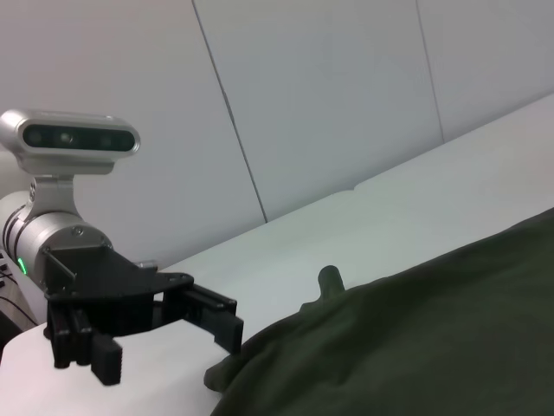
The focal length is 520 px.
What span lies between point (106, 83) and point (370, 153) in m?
0.477

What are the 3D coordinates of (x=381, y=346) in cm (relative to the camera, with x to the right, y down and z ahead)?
(9.0, 12.3, 47.8)

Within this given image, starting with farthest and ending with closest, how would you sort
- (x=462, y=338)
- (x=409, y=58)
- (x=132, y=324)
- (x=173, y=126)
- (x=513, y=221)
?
(x=409, y=58) → (x=173, y=126) → (x=513, y=221) → (x=462, y=338) → (x=132, y=324)

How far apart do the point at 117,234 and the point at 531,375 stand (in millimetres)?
654

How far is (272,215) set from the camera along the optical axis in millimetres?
939

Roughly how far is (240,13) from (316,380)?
605 millimetres

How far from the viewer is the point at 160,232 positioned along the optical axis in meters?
0.880

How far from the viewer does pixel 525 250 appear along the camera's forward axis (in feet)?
1.838

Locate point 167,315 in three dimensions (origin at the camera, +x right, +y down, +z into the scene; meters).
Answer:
(-0.081, 0.074, 0.371)

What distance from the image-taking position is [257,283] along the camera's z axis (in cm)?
69.6

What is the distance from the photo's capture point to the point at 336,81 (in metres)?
0.925

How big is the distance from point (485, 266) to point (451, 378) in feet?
0.574

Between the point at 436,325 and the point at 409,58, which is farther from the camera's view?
the point at 409,58

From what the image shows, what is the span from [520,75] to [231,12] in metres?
0.594

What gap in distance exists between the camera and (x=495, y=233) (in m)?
0.615

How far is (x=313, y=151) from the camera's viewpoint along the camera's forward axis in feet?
3.088

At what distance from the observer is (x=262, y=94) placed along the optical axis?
88.6cm

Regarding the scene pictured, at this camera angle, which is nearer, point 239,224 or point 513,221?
point 513,221

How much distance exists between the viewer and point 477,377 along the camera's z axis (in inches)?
16.07

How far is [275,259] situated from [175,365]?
232mm

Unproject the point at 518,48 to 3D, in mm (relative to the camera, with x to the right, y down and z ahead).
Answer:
(461, -315, 1031)

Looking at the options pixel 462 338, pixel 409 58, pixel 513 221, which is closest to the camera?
pixel 462 338

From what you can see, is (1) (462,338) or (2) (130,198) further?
(2) (130,198)
